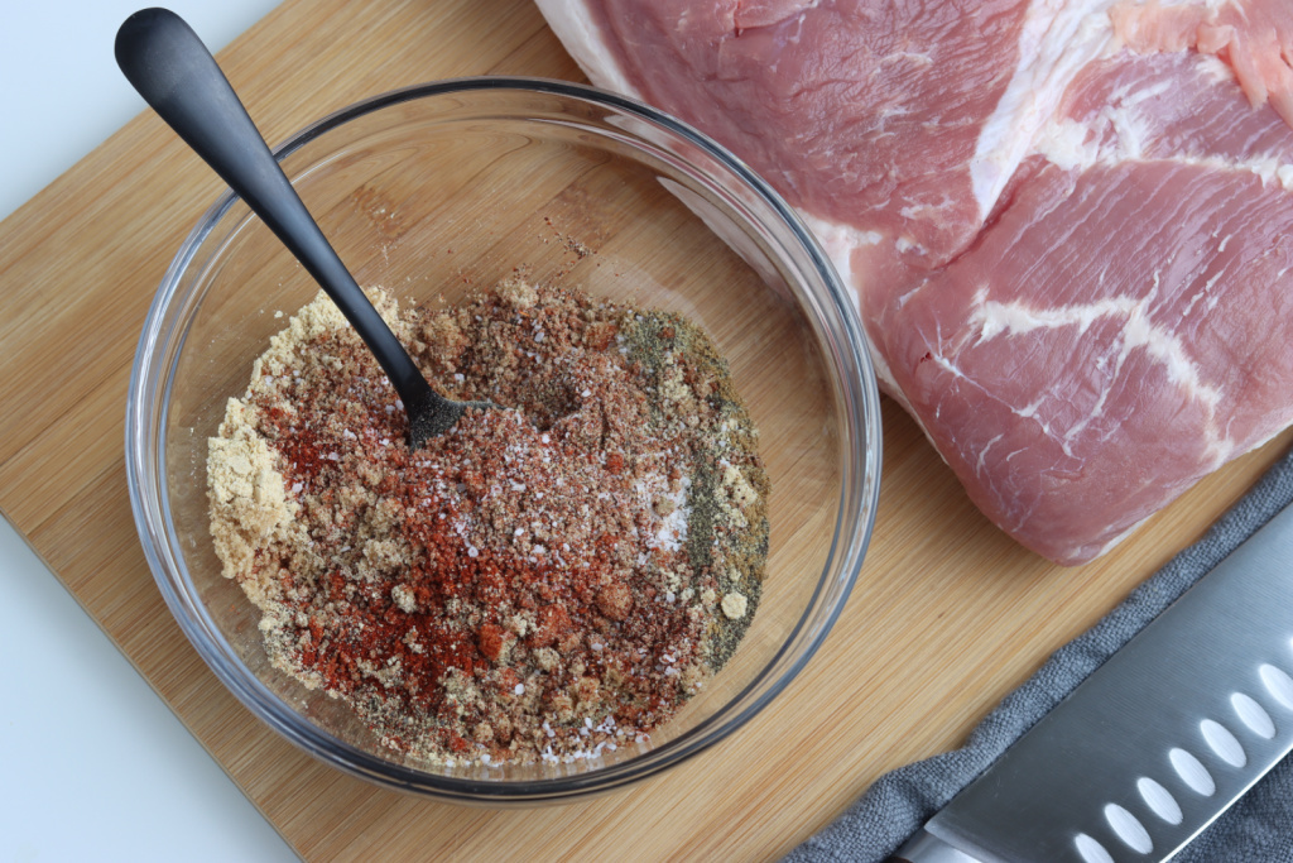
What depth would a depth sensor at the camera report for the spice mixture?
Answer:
27.8 centimetres
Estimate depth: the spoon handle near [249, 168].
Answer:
25.2 centimetres
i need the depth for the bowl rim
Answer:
27.0 centimetres
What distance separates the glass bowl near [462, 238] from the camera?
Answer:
31.0 centimetres
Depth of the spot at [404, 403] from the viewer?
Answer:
28.7 centimetres
